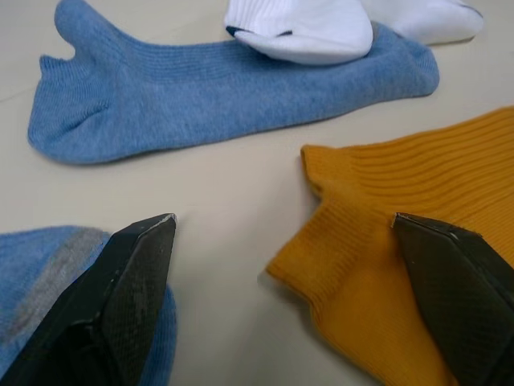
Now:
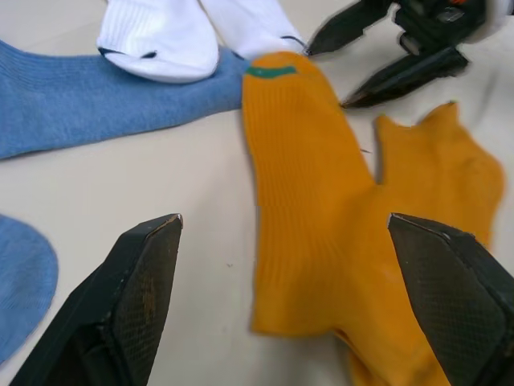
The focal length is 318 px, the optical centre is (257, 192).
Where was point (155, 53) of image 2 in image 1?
[291, 32]
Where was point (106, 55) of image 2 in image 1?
[236, 34]
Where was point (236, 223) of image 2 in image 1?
hidden
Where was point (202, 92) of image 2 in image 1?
[359, 73]
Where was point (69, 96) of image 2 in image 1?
[191, 86]
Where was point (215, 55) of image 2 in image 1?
[368, 29]
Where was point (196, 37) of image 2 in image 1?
[339, 12]
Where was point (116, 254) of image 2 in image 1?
on the gripper
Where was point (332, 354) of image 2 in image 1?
out of view
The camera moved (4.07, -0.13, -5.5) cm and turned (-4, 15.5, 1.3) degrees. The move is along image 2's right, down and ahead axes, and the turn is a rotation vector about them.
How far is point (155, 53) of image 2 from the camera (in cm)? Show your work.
In image 1: (291, 32)
Lens distortion: small
Corrected for the turn = (291, 32) rotated by (4, -15.5, -1.3) degrees = (200, 2)
Disparity in y = 2 - 53 = -51 px
Pixels from centre = 2 - 192 = -190 px
Depth = (focal length * move down - pixels from centre * move ahead) / disparity = (318 * (-0.13) - (-190) * (-5.5)) / (-51) = (-41.34 - 1045) / (-51) = -1086.34 / (-51) = 21.3 cm
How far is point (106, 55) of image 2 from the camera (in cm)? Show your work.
In image 1: (236, 34)
Lens distortion: small
Corrected for the turn = (236, 34) rotated by (4, -15.5, -1.3) degrees = (139, -4)
Disparity in y = -4 - 55 = -59 px
Pixels from centre = -4 - 192 = -196 px
Depth = (focal length * move down - pixels from centre * move ahead) / disparity = (318 * (-0.13) - (-196) * (-5.5)) / (-59) = (-41.34 - 1078) / (-59) = -1119.34 / (-59) = 19.0 cm
